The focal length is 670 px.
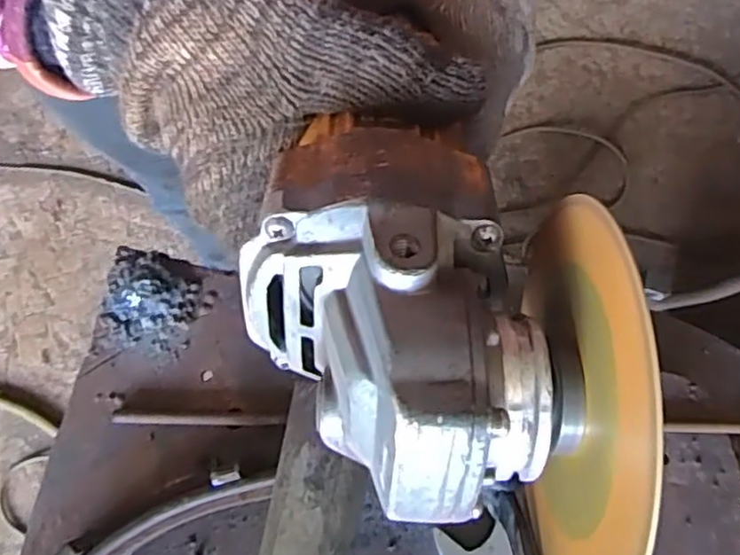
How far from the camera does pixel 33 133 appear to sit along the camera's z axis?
1262 mm

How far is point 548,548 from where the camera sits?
0.188 m

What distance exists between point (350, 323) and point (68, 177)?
1220 millimetres

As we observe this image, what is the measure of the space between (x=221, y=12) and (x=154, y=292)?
0.412 feet

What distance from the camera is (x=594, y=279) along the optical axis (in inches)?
6.13

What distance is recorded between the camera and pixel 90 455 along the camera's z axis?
27.8cm

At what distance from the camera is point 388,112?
0.207 m

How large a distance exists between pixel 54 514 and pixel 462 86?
0.225m

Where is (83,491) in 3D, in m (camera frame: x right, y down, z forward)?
(-0.112, 0.083, 0.275)

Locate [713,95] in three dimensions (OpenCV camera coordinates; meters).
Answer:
(0.661, -0.353, 1.232)

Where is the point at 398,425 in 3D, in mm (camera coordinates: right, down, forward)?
(6, 31, 143)

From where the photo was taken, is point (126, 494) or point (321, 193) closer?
point (321, 193)

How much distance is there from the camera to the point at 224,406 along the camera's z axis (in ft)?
0.929

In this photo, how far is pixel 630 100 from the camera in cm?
123.1

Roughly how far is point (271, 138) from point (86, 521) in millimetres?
170

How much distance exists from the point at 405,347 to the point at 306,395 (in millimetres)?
102

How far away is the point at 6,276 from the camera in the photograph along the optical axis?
1196 mm

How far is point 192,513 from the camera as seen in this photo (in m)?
0.264

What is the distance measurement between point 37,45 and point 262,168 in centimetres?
9.5
